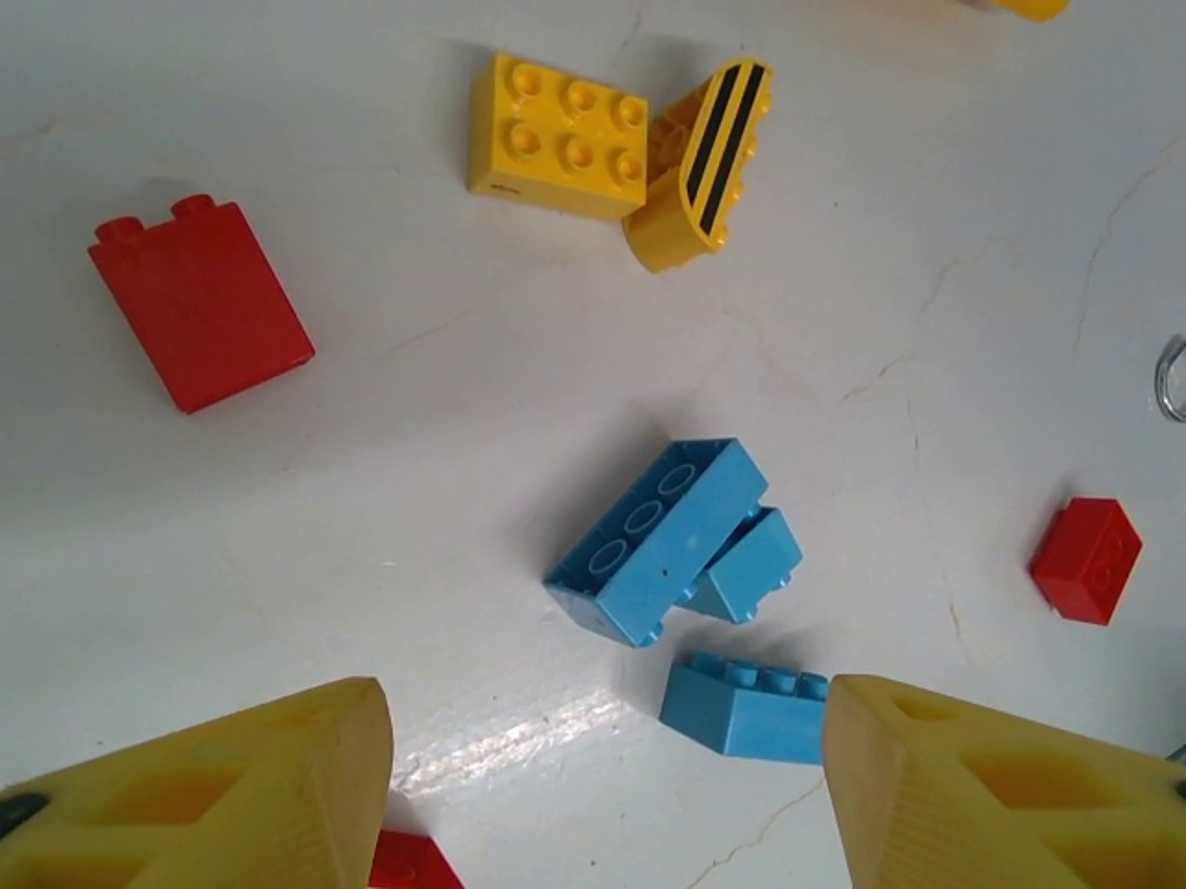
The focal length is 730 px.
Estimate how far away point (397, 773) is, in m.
0.191
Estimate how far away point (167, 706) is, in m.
0.166
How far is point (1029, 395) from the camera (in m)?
0.332
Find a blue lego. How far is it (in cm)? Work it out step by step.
Pixel: (751, 713)
Endpoints: (737, 756), (755, 665)
Size in pixels = √((755 − 737)² + (756 − 665)²) = 93 px
Actual size ≈ 2.6 cm
Distance from the camera = focal length × actual size ÷ size in pixels = 730 × 2.6 ÷ 93 = 20.4 cm
